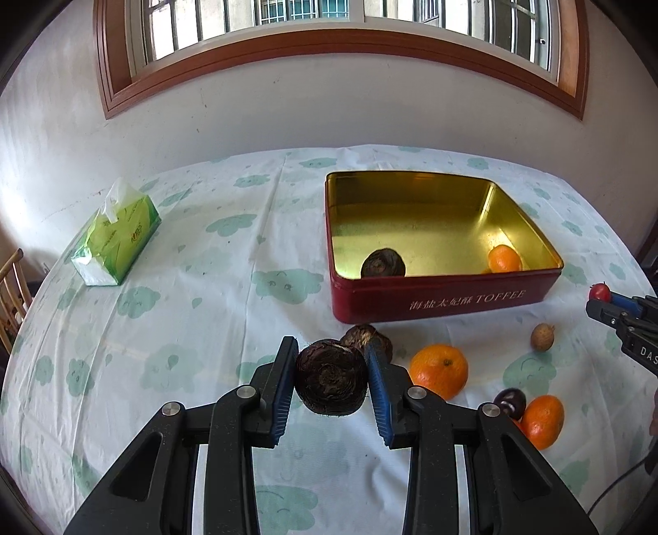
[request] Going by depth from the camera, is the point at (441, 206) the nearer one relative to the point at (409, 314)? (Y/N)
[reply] N
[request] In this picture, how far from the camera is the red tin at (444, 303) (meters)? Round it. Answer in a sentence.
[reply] Measured from the camera, the red tin at (444, 303) is 0.19 m away.
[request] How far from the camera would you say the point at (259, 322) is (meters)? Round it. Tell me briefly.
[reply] The depth at the point at (259, 322) is 0.20 m.
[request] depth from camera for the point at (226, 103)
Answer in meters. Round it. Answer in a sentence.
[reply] Measured from the camera, the point at (226, 103) is 0.49 m away.
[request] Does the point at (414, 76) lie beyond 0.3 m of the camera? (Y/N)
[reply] Y
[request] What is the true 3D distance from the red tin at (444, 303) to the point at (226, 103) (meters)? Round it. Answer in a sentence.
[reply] The direct distance between the red tin at (444, 303) and the point at (226, 103) works out to 0.66 m.
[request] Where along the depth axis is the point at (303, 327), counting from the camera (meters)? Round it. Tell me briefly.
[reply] The point at (303, 327) is at a depth of 0.20 m.
